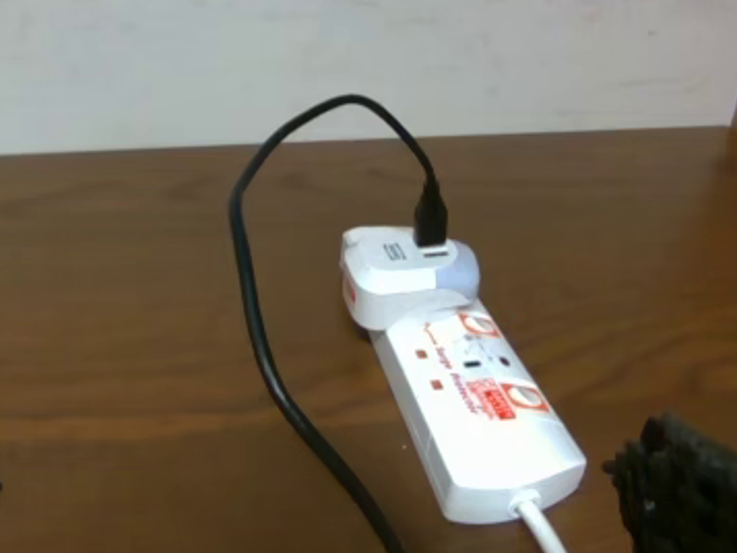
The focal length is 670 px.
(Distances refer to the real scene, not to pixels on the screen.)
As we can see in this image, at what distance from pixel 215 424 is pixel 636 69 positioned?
545 millimetres

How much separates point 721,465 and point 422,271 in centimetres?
28.5

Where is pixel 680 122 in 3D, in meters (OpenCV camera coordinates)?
(0.309, -0.155, 0.709)

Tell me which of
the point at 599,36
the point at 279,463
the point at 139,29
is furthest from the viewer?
the point at 599,36

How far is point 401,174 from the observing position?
56.7 centimetres

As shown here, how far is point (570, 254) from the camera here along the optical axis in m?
0.476

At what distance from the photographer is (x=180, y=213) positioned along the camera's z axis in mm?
482

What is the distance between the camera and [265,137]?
60.0cm

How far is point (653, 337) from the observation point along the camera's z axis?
1.335ft

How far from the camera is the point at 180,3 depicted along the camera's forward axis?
0.516 m

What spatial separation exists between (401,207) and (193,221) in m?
0.158

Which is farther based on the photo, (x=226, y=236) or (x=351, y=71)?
(x=351, y=71)

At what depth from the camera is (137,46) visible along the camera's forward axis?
52.6 centimetres

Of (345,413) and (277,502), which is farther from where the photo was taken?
(345,413)

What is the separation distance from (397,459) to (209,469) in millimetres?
84

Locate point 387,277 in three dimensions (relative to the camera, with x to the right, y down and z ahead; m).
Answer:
(0.009, 0.000, 0.363)

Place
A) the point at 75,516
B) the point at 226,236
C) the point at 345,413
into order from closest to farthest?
the point at 75,516 < the point at 345,413 < the point at 226,236

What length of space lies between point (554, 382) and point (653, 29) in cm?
42.9

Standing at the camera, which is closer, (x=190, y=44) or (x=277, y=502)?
(x=277, y=502)

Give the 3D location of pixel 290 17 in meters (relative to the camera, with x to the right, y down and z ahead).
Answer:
(-0.066, -0.217, 0.548)

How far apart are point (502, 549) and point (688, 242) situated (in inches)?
12.26

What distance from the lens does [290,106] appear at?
0.590 metres

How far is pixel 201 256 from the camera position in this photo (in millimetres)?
436
